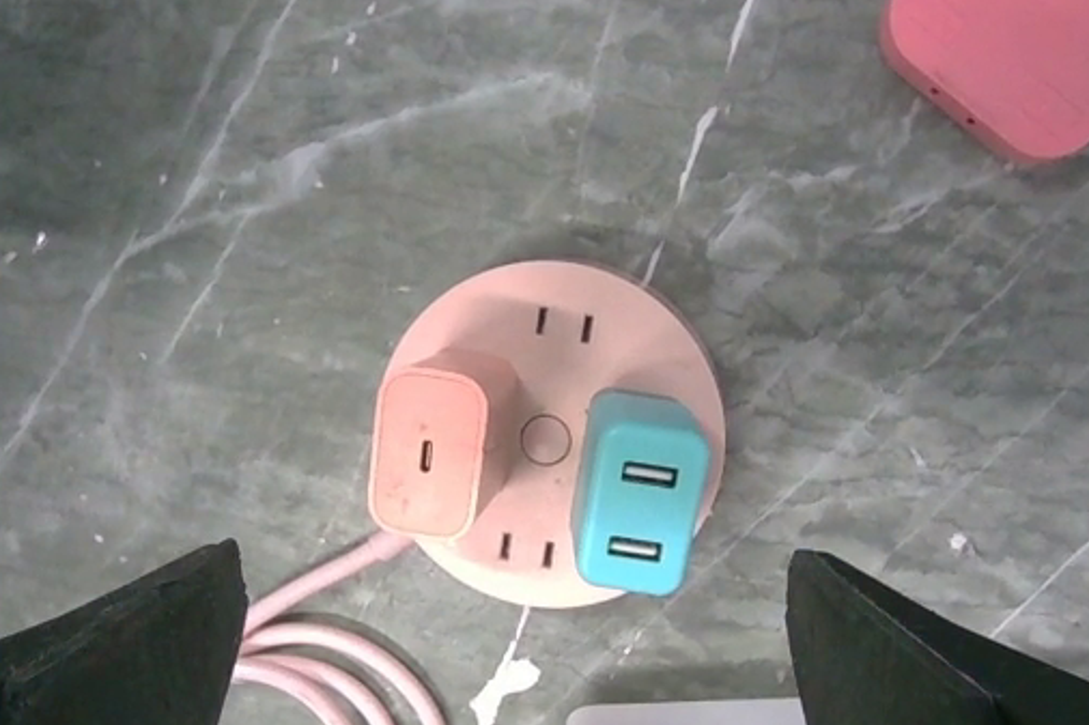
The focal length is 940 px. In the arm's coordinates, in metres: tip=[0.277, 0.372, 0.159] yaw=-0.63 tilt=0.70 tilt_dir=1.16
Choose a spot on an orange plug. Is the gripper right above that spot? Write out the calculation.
Orange plug: pixel (444, 429)
Where the gripper would land: (583, 479)
Gap right in the image: about -0.034 m
Gap up in the image: about 0.010 m
Image right, in the arm's axes = (cos(yaw), sin(yaw)) = (cos(-0.63), sin(-0.63)) = (0.808, -0.589)
Image up, in the arm's axes = (-sin(yaw), cos(yaw)) = (0.589, 0.808)
Move = gap right * image right + gap up * image up = -0.034 * (0.808, -0.589) + 0.010 * (0.589, 0.808) = (-0.022, 0.028) m
Goal = tip + move = (0.277, 0.372) + (-0.022, 0.028) = (0.255, 0.400) m
Length of the move = sqrt((-0.022)^2 + 0.028^2) = 0.036 m
Lined up (within 0.02 m)? 0.036 >= 0.02, so no
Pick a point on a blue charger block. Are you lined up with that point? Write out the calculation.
Blue charger block: pixel (646, 457)
Where the gripper would land: (583, 479)
Gap right in the image: about 0.014 m
Gap up in the image: about 0.006 m
Image right, in the arm's axes = (cos(yaw), sin(yaw)) = (cos(-0.63), sin(-0.63)) = (0.808, -0.589)
Image up, in the arm's axes = (-sin(yaw), cos(yaw)) = (0.589, 0.808)
Move = gap right * image right + gap up * image up = 0.014 * (0.808, -0.589) + 0.006 * (0.589, 0.808) = (0.015, -0.003) m
Goal = tip + move = (0.277, 0.372) + (0.015, -0.003) = (0.292, 0.369) m
Length of the move = sqrt(0.015^2 + (-0.003)^2) = 0.015 m
Lined up (within 0.02 m)? 0.015 < 0.02, so yes
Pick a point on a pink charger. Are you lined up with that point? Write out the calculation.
Pink charger: pixel (1034, 26)
Where the gripper would land: (583, 479)
Gap right in the image: about 0.106 m
Gap up in the image: about 0.109 m
Image right, in the arm's axes = (cos(yaw), sin(yaw)) = (cos(-0.63), sin(-0.63)) = (0.808, -0.589)
Image up, in the arm's axes = (-sin(yaw), cos(yaw)) = (0.589, 0.808)
Move = gap right * image right + gap up * image up = 0.106 * (0.808, -0.589) + 0.109 * (0.589, 0.808) = (0.150, 0.026) m
Goal = tip + move = (0.277, 0.372) + (0.150, 0.026) = (0.427, 0.398) m
Length of the move = sqrt(0.150^2 + 0.026^2) = 0.152 m
Lined up (within 0.02 m)? 0.152 >= 0.02, so no
